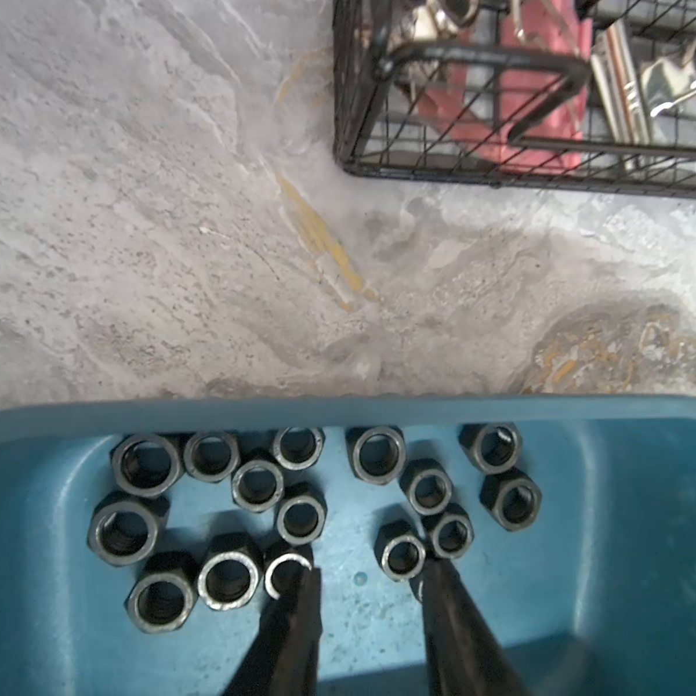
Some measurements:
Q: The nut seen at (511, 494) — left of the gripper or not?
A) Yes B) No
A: B) No
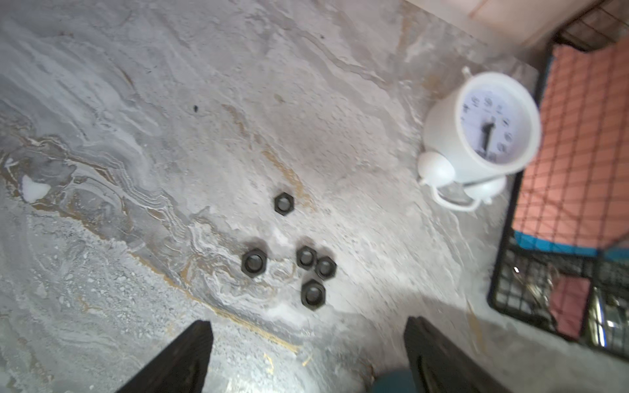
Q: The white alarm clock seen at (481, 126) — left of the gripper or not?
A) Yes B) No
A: B) No
